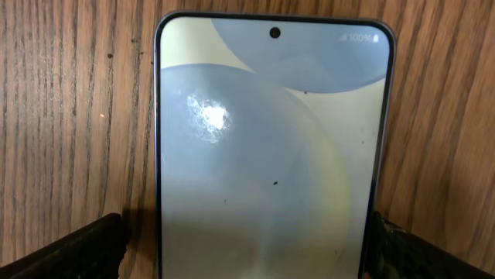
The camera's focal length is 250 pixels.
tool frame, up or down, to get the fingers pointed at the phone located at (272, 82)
In the end effector's frame, pointing straight at the phone located at (272, 82) requires the gripper to move up.
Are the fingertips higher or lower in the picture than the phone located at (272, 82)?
The fingertips are lower in the picture.
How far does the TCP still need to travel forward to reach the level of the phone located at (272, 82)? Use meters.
Measured along the approach axis, the fingertips are short of the phone located at (272, 82) by 0.015m.
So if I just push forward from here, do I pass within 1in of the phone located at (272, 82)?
nope
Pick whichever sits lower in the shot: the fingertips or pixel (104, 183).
In the shot, the fingertips appear lower than pixel (104, 183).
